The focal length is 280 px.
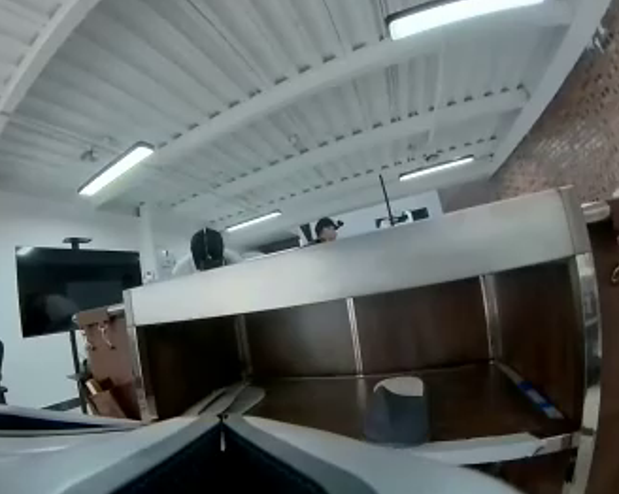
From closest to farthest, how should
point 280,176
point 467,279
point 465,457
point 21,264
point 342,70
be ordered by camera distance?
1. point 465,457
2. point 467,279
3. point 21,264
4. point 342,70
5. point 280,176

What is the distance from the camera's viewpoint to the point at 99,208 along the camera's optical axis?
336.5 cm

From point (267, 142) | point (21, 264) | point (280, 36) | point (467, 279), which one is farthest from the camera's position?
point (267, 142)

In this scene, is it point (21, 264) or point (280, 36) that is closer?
point (21, 264)

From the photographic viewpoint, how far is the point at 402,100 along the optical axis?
3329mm

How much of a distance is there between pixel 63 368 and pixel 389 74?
482.2cm

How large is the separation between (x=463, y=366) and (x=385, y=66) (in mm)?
2876

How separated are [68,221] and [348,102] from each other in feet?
12.330

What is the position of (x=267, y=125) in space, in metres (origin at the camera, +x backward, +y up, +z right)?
(-3.202, 1.420, -0.440)

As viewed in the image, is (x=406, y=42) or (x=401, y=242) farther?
(x=406, y=42)

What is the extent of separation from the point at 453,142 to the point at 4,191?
6.272 meters

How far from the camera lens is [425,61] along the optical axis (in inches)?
105.31

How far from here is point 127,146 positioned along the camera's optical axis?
264.0 centimetres

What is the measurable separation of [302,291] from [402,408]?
261 mm

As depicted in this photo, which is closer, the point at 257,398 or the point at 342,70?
the point at 257,398

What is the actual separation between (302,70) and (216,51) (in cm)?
83.6

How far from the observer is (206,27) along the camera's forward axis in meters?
1.705

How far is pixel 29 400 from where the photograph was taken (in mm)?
1753

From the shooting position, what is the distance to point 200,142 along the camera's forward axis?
2808 mm

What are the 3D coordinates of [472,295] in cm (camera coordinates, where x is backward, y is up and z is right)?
(-72.4, -11.4, 42.5)

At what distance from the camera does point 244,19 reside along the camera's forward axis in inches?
69.22

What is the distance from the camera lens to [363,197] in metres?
5.143

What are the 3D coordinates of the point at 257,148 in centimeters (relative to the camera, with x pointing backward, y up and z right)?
(-362.8, 130.7, -63.3)
